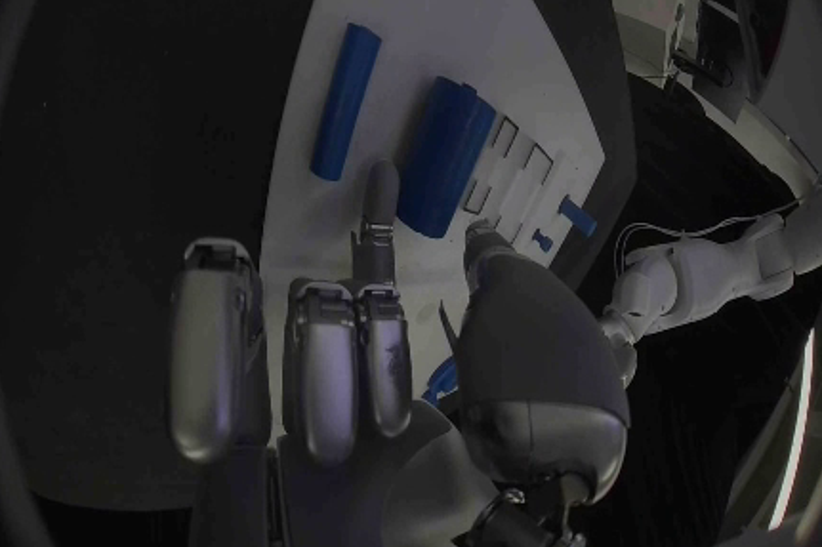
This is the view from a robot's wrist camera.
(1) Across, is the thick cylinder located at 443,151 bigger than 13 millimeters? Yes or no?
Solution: yes
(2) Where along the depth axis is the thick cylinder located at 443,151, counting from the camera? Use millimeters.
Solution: Its depth is about 111 millimeters.
